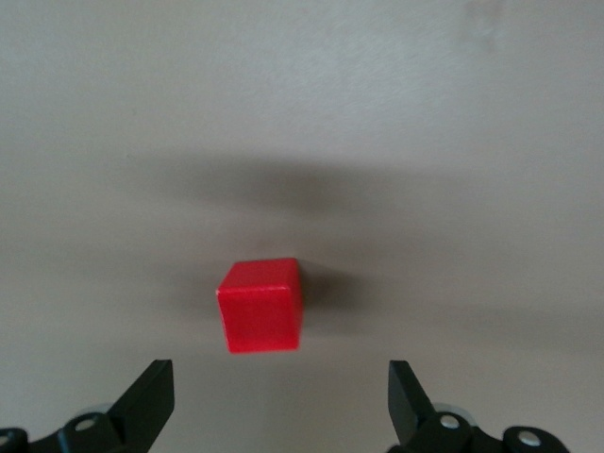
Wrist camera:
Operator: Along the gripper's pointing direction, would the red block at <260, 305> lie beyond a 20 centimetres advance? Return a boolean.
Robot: false
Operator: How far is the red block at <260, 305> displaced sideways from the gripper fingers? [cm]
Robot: 1.9 centimetres to the left
